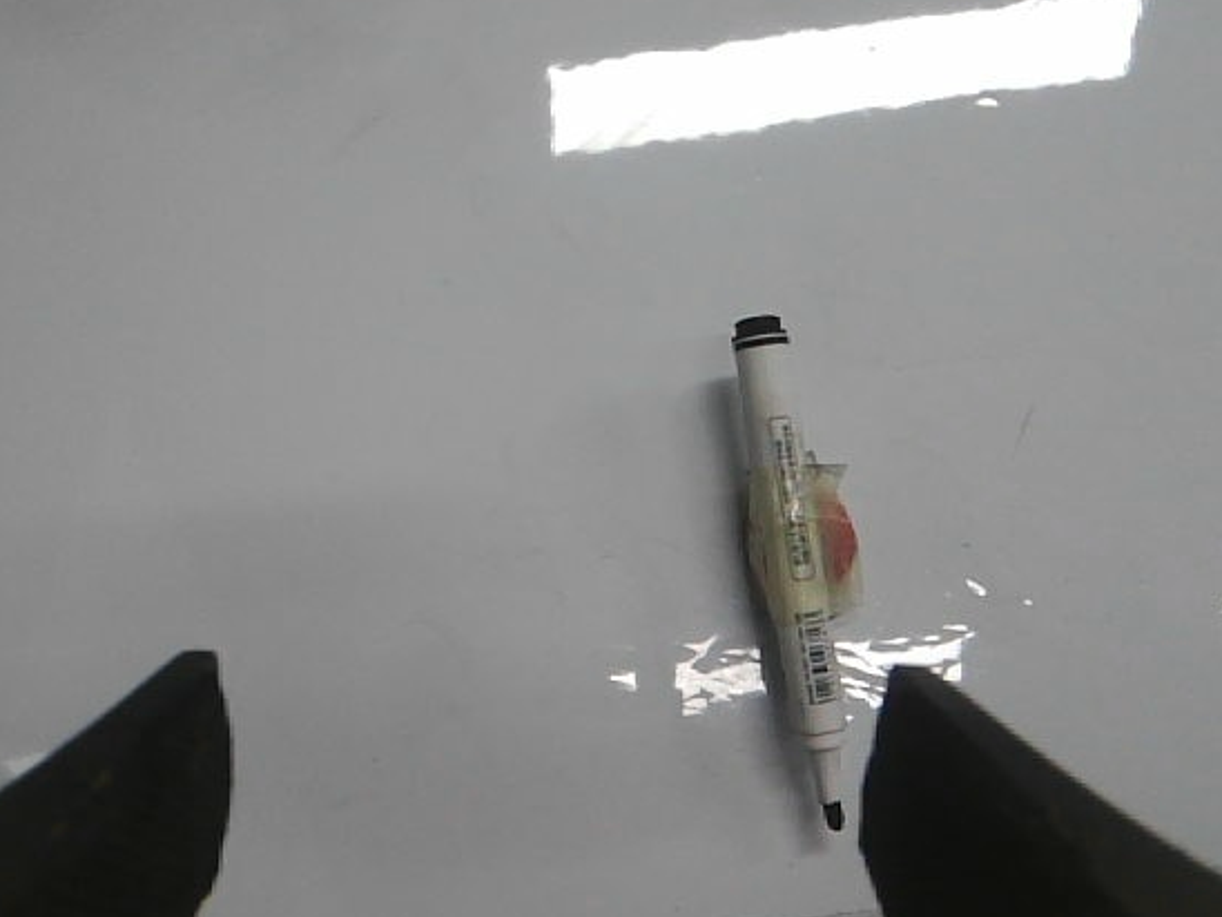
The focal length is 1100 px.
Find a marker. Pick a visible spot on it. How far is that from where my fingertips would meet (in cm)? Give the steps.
Where the fingertips would meet: at (548, 734), depth ≈ 11.6 cm
Marker: at (786, 516), depth ≈ 29.9 cm
Ahead = object depth - fingertip depth = 29.9 - 11.6 = 18.3 cm
Right of the fingertips ≈ 6.4 cm
Down from the fingertips ≈ -0.7 cm
Total distance = √(ahead² + right² + down²) = √(18.3² + 6.4² + (-0.7)²) = 19.4 cm
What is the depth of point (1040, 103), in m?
0.343
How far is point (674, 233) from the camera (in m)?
0.336
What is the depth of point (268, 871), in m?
0.307
